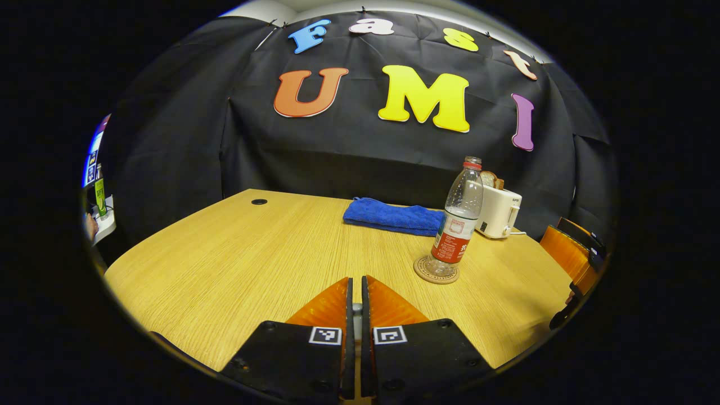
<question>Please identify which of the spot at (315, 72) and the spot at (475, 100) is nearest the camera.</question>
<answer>the spot at (475, 100)</answer>
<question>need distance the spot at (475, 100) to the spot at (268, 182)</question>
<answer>about 0.92m</answer>
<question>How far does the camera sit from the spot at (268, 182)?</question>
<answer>about 0.67m</answer>
